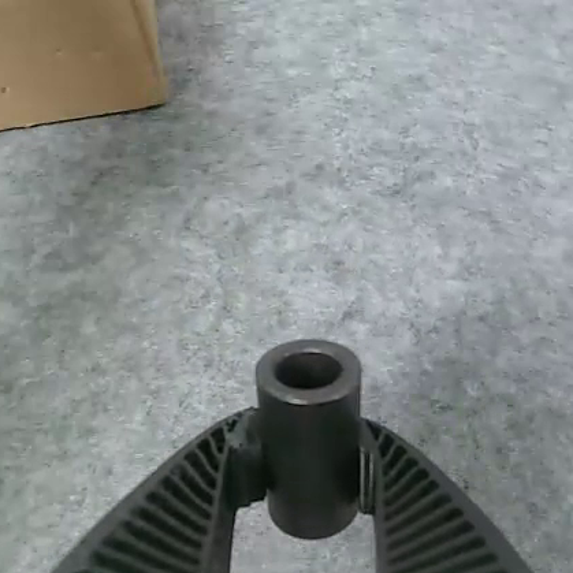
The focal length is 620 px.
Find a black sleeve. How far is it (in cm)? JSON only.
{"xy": [308, 423], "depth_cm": 11.1}
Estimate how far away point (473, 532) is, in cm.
9.4
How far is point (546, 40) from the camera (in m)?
0.333
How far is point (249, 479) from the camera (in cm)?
11.9
